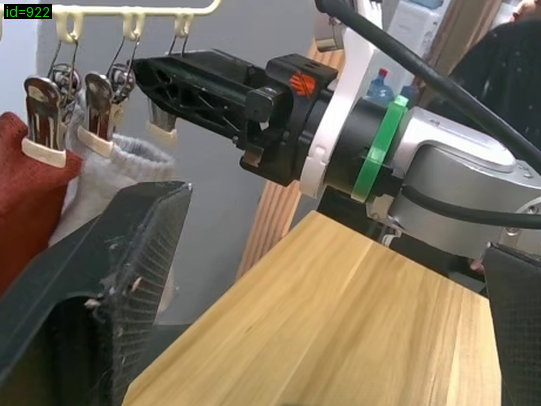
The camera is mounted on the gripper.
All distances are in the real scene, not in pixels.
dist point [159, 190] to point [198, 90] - 5 inches
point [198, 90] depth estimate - 8 inches
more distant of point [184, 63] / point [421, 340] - Point [421, 340]
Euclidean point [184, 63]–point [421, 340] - 14 inches
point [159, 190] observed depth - 4 inches
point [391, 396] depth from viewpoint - 15 inches
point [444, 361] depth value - 16 inches
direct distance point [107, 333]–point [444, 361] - 17 inches
